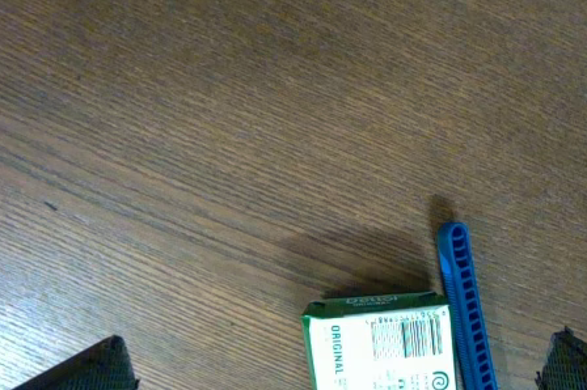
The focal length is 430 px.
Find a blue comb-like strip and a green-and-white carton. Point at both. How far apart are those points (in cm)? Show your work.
Blue comb-like strip: at (452, 234), depth ≈ 17.4 cm
Green-and-white carton: at (380, 351), depth ≈ 15.4 cm
Offset across the image ≈ 5.2 cm
Depth offset = 17.4 − 15.4 = 2.0 cm
Straight-line distance = √(offset across the image² + depth offset²) = √(5.2² + 2.0²) = 5.6 cm
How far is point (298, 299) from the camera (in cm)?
18.2
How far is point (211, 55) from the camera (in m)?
0.180
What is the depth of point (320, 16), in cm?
18.0
